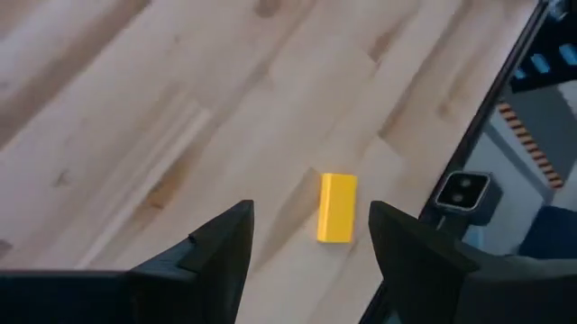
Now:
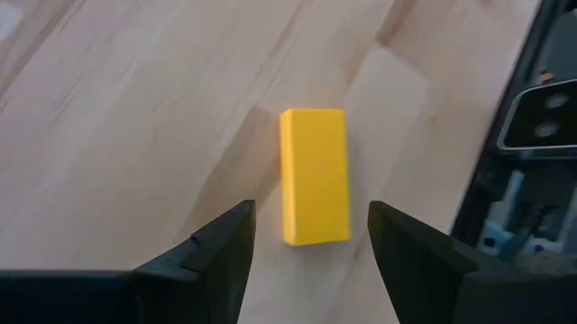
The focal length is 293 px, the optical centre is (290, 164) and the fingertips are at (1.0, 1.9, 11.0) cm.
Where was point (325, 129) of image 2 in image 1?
[345, 184]
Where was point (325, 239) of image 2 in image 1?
[339, 240]
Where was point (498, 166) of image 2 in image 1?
[432, 213]
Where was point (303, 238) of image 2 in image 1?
[331, 239]
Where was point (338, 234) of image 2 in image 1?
[347, 239]
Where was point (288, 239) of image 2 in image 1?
[321, 238]
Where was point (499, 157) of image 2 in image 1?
[434, 208]
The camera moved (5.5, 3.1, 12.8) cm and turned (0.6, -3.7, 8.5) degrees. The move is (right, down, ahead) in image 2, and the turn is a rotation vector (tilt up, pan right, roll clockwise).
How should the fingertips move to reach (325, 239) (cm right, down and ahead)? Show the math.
Same point in image 1: (339, 240)
Lens distortion: small
With the camera's turn undone = (339, 240) rotated by (-0.6, 3.7, -8.5) degrees = (370, 235)
Parallax in x = 370 - 325 = 45 px
Pixels from centre = 370 - 290 = 80 px
Depth = (focal length * move right - pixels from centre * move ahead) / parallax = (293 * 5.5 - 80 * 12.8) / 45 = (1611.5 - 1024) / 45 = 587.5 / 45 = 13.1 cm
Right of the camera = (x - centre x) * depth / focal length = (325 - 290) * 13.1 / 293 = 1.6 cm
Down from the camera = (y - centre y) * depth / focal length = (239 - 164) * 13.1 / 293 = 3.4 cm
Offset = (right, down, depth) - fingertips = (1.6, 3.4, 13.1) - (1.0, 1.9, 11.0) = (0.6, 1.5, 2.1) cm
Would the fingertips close on that exact spot? no
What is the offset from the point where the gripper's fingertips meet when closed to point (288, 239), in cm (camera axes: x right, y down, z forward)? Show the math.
Same point in image 1: (321, 238)
Lens distortion: small
With the camera's turn undone = (321, 238) rotated by (-0.6, 3.7, -8.5) degrees = (351, 235)
Parallax in x = 351 - 288 = 63 px
Pixels from centre = 351 - 290 = 61 px
Depth = (focal length * move right - pixels from centre * move ahead) / parallax = (293 * 5.5 - 61 * 12.8) / 63 = (1611.5 - 780.8) / 63 = 830.7 / 63 = 13.2 cm
Right of the camera = (x - centre x) * depth / focal length = (288 - 290) * 13.2 / 293 = -0.1 cm
Down from the camera = (y - centre y) * depth / focal length = (239 - 164) * 13.2 / 293 = 3.4 cm
Offset = (right, down, depth) - fingertips = (-0.1, 3.4, 13.2) - (1.0, 1.9, 11.0) = (-1.1, 1.5, 2.2) cm
Would the fingertips close on that exact spot? no
